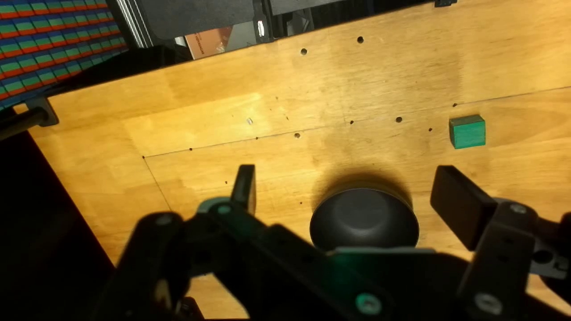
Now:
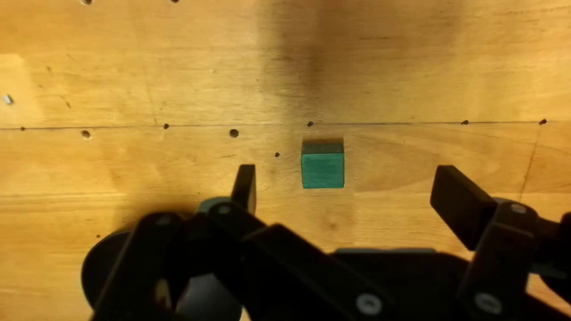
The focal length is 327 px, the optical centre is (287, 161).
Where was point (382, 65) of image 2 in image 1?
[507, 57]
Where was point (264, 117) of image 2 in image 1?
[420, 105]
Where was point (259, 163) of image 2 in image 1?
[416, 137]
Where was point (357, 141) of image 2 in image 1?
[490, 112]
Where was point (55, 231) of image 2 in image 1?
[273, 202]
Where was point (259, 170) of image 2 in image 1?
[416, 142]
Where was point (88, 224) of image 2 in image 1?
[294, 195]
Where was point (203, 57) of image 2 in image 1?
[378, 73]
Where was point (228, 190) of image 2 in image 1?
[395, 159]
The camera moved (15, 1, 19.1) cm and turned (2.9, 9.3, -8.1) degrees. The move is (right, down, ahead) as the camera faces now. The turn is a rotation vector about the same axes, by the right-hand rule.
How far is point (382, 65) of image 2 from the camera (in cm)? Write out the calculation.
In image 1: (507, 57)
Lens distortion: small
Corrected for the turn = (507, 57) rotated by (-2.9, -9.3, 8.1) degrees = (445, 108)
Shift in x = 445 − 382 = 63 px
Pixels from centre = 445 − 287 = 158 px
Depth = (focal length × move right − pixels from centre × move ahead) ÷ shift = (327 × 15 − 158 × 19.1) ÷ 63 = (4905 − 3017.8) ÷ 63 = 1887.2 ÷ 63 = 30.0 cm
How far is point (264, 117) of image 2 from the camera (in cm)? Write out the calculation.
In image 1: (420, 105)
Lens distortion: small
Corrected for the turn = (420, 105) rotated by (-2.9, -9.3, 8.1) degrees = (366, 139)
Shift in x = 366 − 264 = 102 px
Pixels from centre = 366 − 287 = 79 px
Depth = (focal length × move right − pixels from centre × move ahead) ÷ shift = (327 × 15 − 79 × 19.1) ÷ 102 = (4905 − 1508.9) ÷ 102 = 3396.1 ÷ 102 = 33.3 cm
